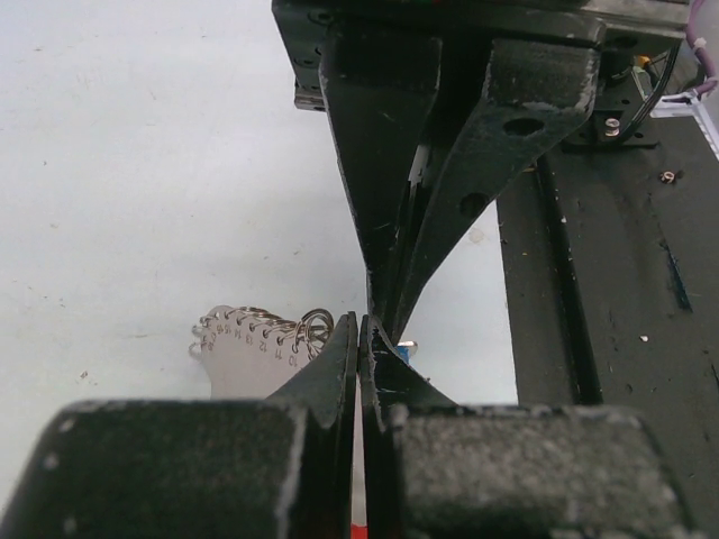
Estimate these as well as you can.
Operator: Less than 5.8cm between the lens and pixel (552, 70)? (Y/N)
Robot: N
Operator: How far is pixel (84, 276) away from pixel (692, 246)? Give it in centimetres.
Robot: approx. 39.8cm
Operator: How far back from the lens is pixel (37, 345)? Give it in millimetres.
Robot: approx. 269mm
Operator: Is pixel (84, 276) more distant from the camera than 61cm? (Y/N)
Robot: N
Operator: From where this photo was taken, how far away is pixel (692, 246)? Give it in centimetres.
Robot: approx. 27.4cm
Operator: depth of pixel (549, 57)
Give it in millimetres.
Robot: approx. 80mm
